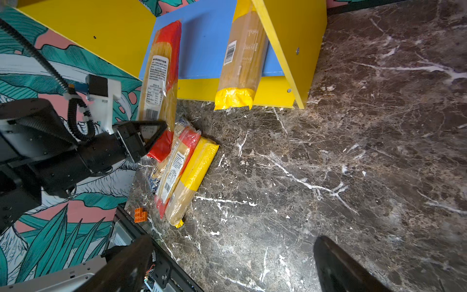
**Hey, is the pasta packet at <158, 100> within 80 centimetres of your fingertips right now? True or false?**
True

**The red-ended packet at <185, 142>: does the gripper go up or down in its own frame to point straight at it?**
Down

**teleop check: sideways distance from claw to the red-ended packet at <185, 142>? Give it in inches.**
5.6 inches to the left

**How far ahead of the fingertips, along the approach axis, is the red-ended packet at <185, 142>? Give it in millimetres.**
393 millimetres

